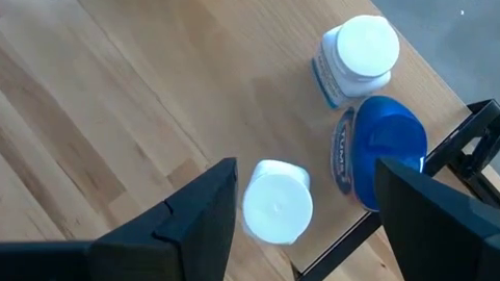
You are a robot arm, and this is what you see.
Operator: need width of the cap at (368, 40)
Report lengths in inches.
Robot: About 1.5 inches
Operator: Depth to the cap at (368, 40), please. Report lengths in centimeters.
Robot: About 20.4 centimeters
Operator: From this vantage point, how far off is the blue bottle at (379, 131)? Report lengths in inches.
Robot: About 7.5 inches
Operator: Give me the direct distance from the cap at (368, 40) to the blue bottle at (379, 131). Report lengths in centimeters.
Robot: About 5.7 centimeters
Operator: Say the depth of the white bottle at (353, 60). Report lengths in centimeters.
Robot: About 20.2 centimeters
